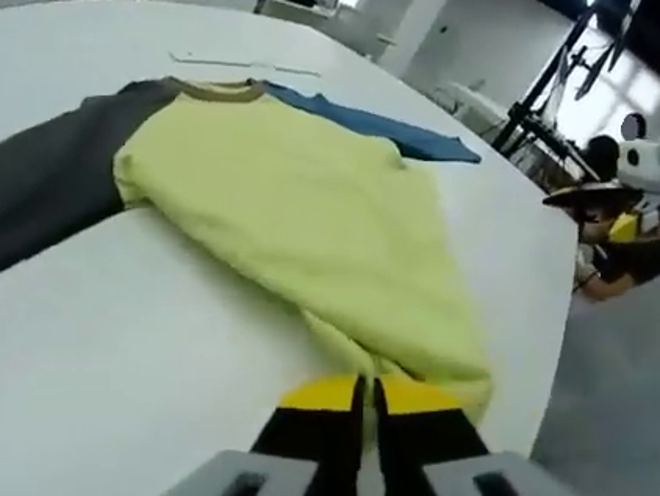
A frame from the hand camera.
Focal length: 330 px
State how much farther from the camera the garment located at 304,222 is than the spot at pixel 85,294.
3.6 inches
The spot at pixel 468,44 or the spot at pixel 340,169: which one is farther away from the camera?
The spot at pixel 468,44
Based on this photo, what's the distance between the garment located at 304,222 and the spot at pixel 202,240?
2.8 inches
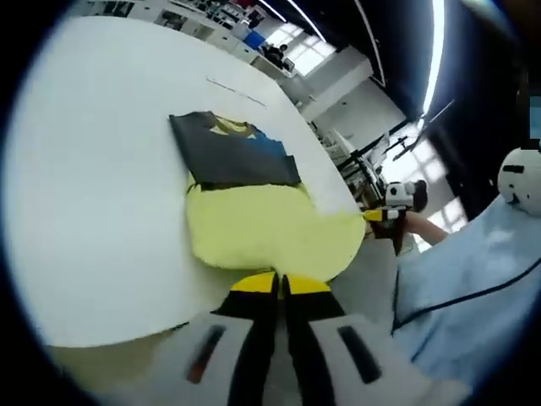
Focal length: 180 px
State how much farther from the camera the spot at pixel 140,258 is than the spot at pixel 236,315.
3.1 inches
The spot at pixel 392,198 or the spot at pixel 325,60: which one is farther away from the camera?
The spot at pixel 325,60
Based on this photo, what's the distance between the spot at pixel 394,101 and the spot at pixel 323,289?
215.2 inches
